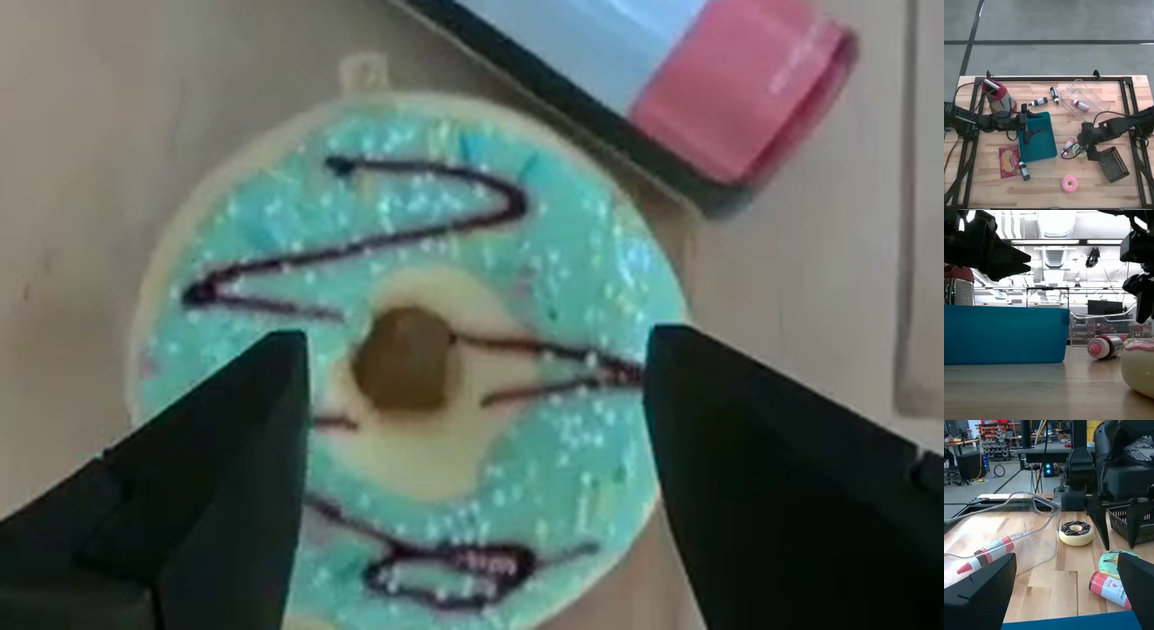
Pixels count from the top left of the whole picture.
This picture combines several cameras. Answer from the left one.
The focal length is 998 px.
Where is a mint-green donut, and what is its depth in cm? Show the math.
Location: (409, 381)
Edge pixels: (273, 163), (593, 582)
Size in pixels = sqrt((593 - 273)^2 + (582 - 163)^2) = 527 px
Actual size ≈ 7.2 cm
Depth = focal length * actual size / size in pixels = 998 * 7.2 / 527 = 13.6 cm
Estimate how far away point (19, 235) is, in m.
0.168
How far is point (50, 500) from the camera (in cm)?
6.8
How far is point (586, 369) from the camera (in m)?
0.135
